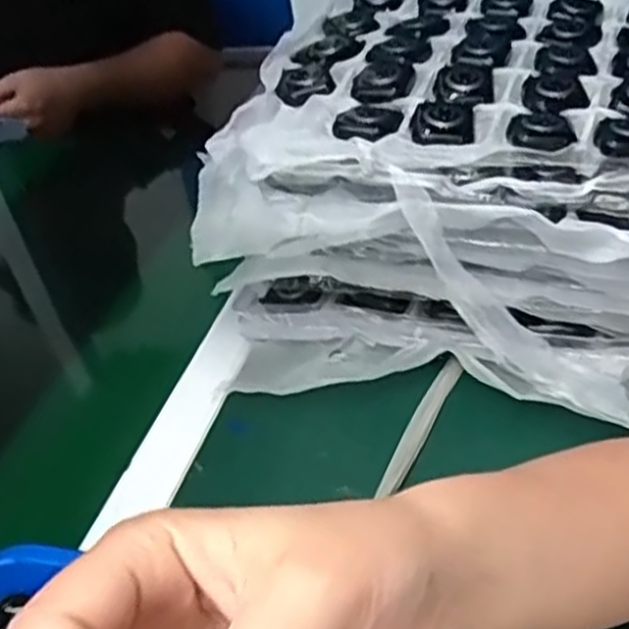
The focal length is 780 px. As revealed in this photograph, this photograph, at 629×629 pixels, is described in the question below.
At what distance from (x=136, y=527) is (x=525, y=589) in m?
0.135

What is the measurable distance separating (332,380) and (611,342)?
0.180 metres

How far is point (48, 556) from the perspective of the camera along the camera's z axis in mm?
410

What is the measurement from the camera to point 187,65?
1.098 m

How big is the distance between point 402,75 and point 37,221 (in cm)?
73.0

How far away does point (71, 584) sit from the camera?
0.517ft

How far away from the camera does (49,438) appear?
3.730 ft

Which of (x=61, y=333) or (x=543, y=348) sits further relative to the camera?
(x=61, y=333)

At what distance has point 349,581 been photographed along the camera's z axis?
16.4cm

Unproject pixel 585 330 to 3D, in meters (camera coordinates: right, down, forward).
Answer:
(0.171, 0.009, 0.477)

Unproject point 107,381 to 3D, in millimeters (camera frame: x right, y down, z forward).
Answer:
(-282, 95, 1109)

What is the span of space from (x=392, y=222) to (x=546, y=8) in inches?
8.82

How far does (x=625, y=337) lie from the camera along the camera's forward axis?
46.1 centimetres

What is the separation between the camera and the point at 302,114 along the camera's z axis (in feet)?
1.678

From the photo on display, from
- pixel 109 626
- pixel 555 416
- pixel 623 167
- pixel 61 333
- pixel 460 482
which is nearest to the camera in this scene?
pixel 109 626

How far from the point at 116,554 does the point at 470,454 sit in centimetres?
34.4

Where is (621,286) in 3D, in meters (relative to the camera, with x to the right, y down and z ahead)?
(0.185, -0.018, 0.455)

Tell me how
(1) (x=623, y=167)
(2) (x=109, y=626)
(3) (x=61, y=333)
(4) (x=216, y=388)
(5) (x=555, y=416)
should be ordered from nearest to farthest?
(2) (x=109, y=626) < (1) (x=623, y=167) < (5) (x=555, y=416) < (4) (x=216, y=388) < (3) (x=61, y=333)

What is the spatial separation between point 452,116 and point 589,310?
0.143 m

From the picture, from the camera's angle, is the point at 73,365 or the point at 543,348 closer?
the point at 543,348

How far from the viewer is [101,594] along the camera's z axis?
15.9 centimetres

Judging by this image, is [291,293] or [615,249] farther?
[291,293]

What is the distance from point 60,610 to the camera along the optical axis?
150 millimetres
